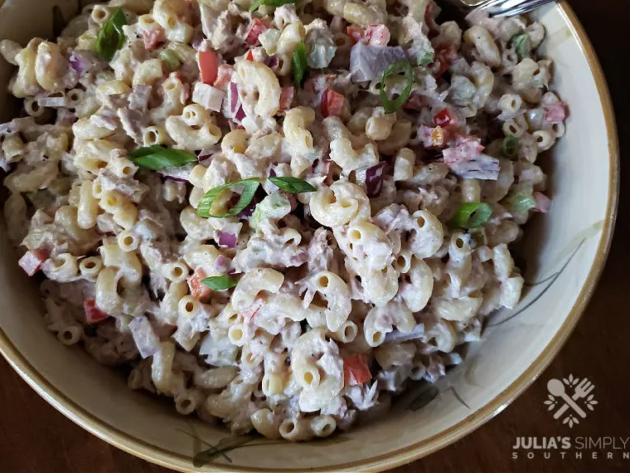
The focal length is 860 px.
the sliced green onion at (161, 157) aperture needed - 1.0 cm
the sliced green onion at (161, 157) real-world length - 2.9 cm
the sliced green onion at (161, 157) distance from viewpoint - 36.5 cm
